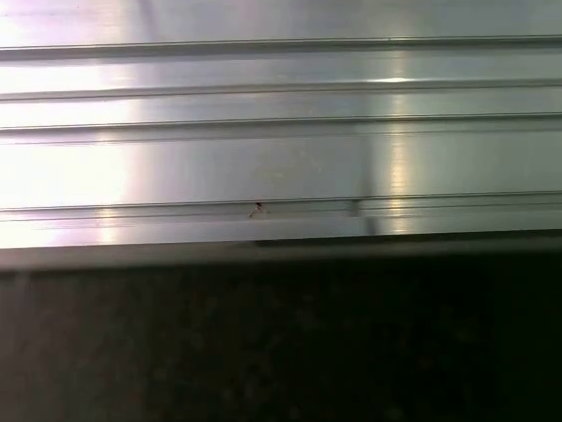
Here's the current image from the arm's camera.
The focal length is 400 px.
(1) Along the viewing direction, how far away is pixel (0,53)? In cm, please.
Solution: 19.0 cm
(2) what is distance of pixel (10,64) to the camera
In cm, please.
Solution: 19.1 cm
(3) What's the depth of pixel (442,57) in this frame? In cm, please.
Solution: 20.1 cm
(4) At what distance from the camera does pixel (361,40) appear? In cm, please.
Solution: 19.7 cm
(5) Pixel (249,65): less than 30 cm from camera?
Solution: yes
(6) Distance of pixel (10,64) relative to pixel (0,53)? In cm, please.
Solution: 0.7 cm
